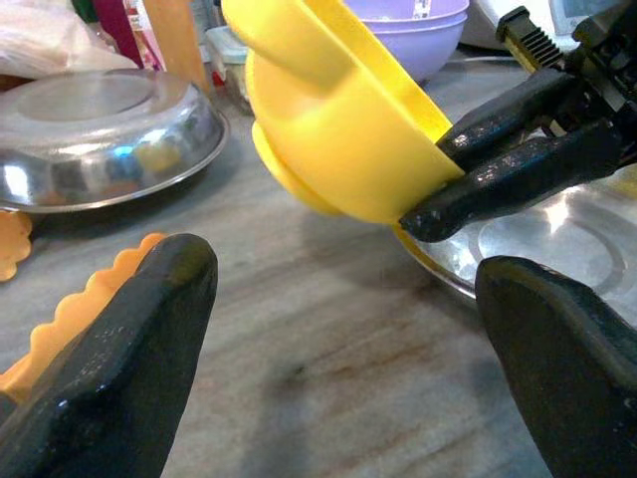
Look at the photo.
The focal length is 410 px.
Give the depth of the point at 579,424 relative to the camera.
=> 6.5 cm.
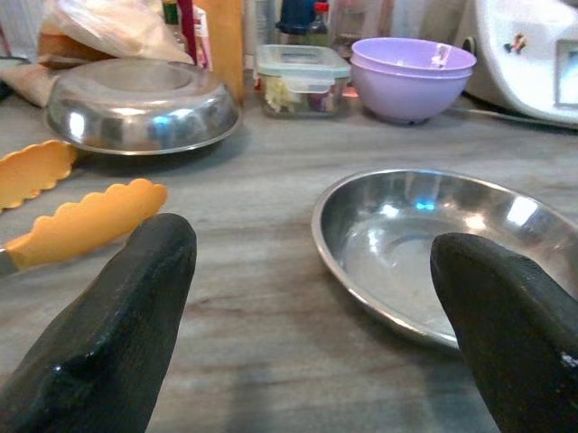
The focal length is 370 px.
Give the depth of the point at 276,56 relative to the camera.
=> 44.5 cm.
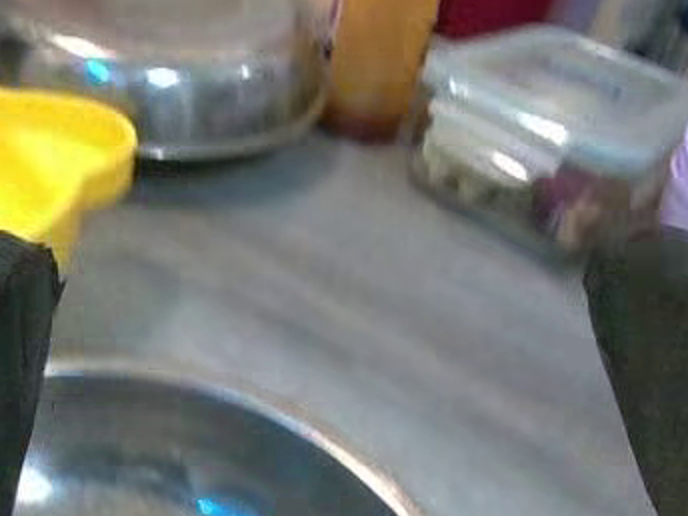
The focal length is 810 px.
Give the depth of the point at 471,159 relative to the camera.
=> 35.1 cm.
